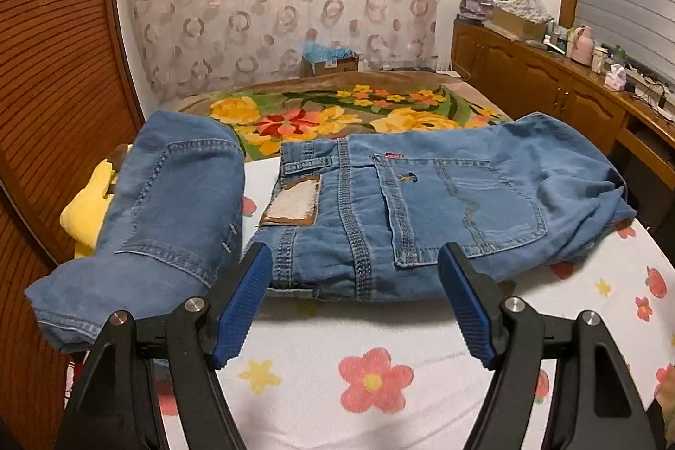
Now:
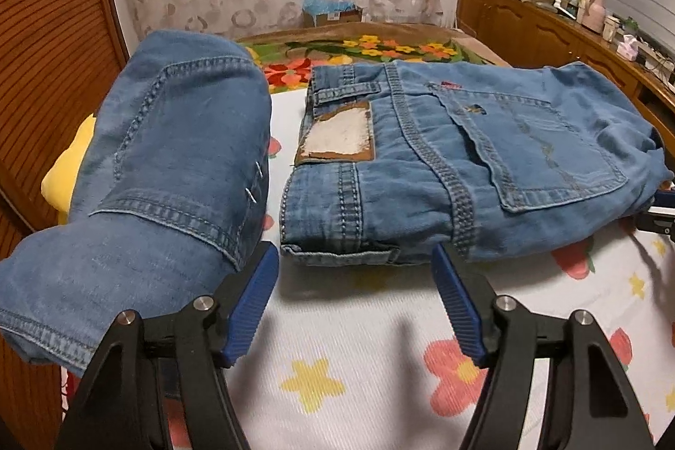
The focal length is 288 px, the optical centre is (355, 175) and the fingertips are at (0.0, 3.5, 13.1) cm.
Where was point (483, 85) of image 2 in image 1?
[425, 152]
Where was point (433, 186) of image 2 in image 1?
[342, 247]
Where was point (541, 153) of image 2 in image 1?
[461, 214]
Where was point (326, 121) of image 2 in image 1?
[288, 190]
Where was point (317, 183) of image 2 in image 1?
[268, 241]
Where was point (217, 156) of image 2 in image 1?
[202, 220]
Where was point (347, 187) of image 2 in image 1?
[284, 245]
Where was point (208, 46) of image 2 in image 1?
[199, 128]
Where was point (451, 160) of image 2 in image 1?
[366, 226]
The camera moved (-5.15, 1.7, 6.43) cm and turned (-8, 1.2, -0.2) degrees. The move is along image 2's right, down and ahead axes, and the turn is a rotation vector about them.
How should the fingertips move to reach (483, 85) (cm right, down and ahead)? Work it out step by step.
Match in image 1: (425, 152)
Lens distortion: too large to triangulate
Estimated depth ≈ 25.6 cm
Right of the camera ≈ 12.8 cm
Down from the camera ≈ -9.0 cm
From the fingertips = (right, down, depth) - fingertips = (12.8, -9.0, 25.6) - (0.0, 3.5, 13.1) = (12.8, -12.5, 12.5) cm
If I closed now, would that point be between the fingertips? no
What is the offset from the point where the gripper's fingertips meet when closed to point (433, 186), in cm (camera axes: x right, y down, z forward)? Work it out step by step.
Match in image 1: (342, 247)
Lens distortion: small
Without the rotation = (342, 247) rotated by (8, -1.2, 0.2) degrees = (336, 205)
Disparity in x = 336 - 433 = -97 px
Pixels from centre = 336 - 355 = -19 px
Depth = (focal length * move right - pixels from centre * move ahead) / disparity = (288 * (-5.15) - (-19) * 6.43) / (-97) = (-1483.2 - (-122.17)) / (-97) = -1361.03 / (-97) = 14.0 cm
Right of the camera = (x - centre x) * depth / focal length = (433 - 355) * 14.0 / 288 = 3.8 cm
Down from the camera = (y - centre y) * depth / focal length = (186 - 175) * 14.0 / 288 = 0.5 cm
From the fingertips = (right, down, depth) - fingertips = (3.8, 0.5, 14.0) - (0.0, 3.5, 13.1) = (3.8, -3.0, 0.9) cm
If I closed now, would that point be between the fingertips? no
